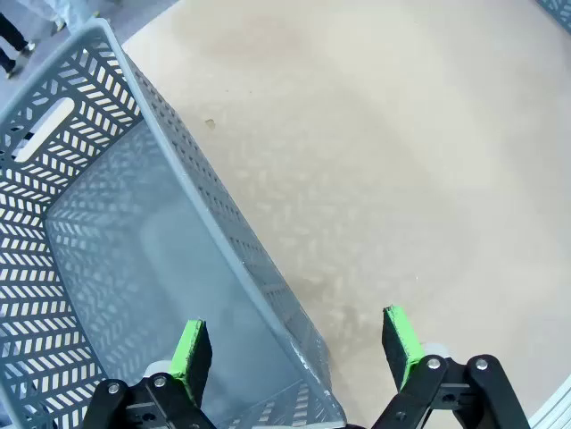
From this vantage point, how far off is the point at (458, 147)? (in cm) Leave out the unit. 24.1
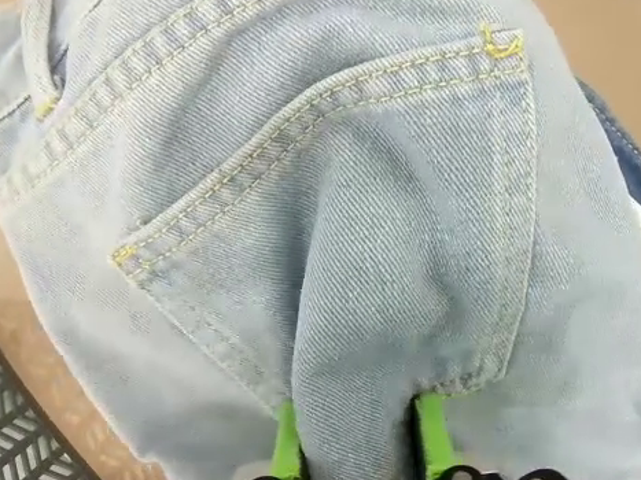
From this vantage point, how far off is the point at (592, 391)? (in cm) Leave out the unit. 13.0
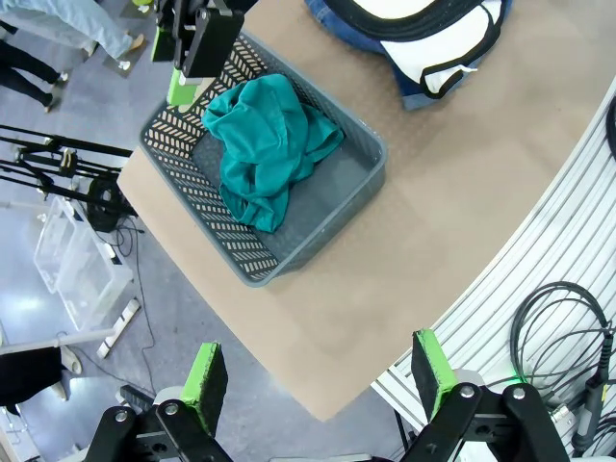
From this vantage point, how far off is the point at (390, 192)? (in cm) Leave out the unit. 47.1
